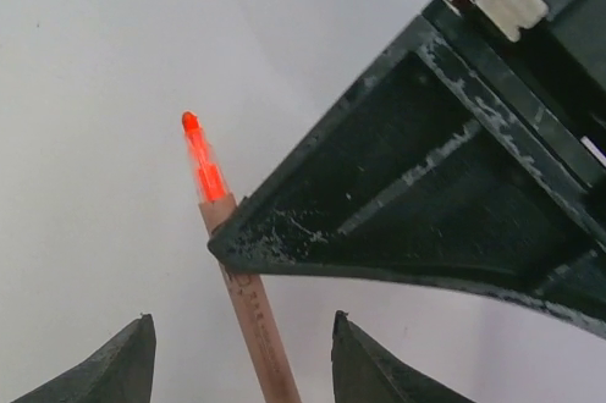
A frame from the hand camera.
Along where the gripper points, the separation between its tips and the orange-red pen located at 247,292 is 1.4 centimeters.
